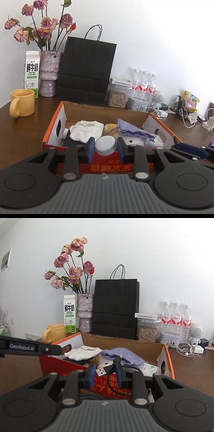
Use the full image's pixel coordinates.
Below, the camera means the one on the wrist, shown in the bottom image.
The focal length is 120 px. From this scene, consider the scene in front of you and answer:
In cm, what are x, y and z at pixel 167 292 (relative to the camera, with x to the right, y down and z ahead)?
(34.4, -19.1, 62.3)

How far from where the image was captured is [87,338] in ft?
1.55

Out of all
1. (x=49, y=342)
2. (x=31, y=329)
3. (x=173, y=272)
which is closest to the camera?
(x=49, y=342)

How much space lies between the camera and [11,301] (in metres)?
1.28

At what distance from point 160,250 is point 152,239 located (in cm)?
9.4

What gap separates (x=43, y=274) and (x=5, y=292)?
1032 millimetres

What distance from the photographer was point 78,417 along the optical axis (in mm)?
39

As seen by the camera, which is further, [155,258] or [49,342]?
[155,258]

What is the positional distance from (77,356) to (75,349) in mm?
52

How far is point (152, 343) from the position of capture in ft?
1.27

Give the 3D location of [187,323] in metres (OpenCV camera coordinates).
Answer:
(0.437, -0.019, 0.561)

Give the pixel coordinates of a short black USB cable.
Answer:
[108, 369]

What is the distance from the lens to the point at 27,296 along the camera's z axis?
3.613ft

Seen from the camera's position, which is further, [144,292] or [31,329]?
[31,329]

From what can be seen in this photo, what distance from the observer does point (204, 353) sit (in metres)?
0.46

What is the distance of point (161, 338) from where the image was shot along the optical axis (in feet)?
1.85

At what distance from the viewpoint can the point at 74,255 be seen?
2.627 feet

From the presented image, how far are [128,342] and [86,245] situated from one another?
77.4 cm
